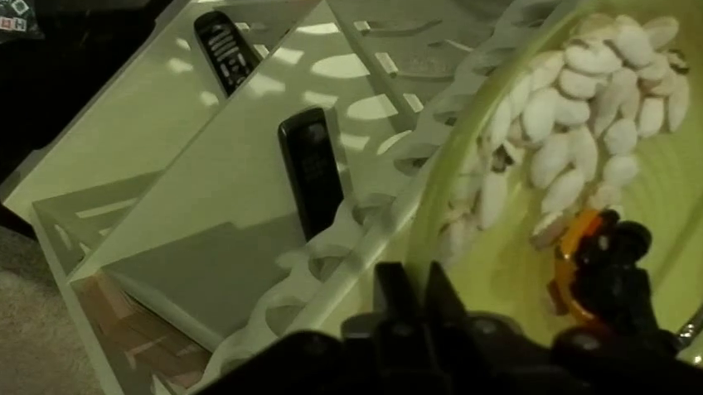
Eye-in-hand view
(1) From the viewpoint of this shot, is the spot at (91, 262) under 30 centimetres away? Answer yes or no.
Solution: no
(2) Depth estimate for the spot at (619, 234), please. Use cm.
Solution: 21.7 centimetres
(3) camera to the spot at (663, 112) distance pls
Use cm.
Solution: 22.4 centimetres
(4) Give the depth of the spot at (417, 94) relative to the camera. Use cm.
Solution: 68.3 centimetres
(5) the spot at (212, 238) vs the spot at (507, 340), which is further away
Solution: the spot at (212, 238)
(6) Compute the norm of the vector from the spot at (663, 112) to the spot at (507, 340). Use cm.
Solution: 13.8 centimetres
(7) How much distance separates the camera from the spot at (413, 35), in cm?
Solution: 59.9 centimetres
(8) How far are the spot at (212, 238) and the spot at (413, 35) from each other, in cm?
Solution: 28.1 centimetres
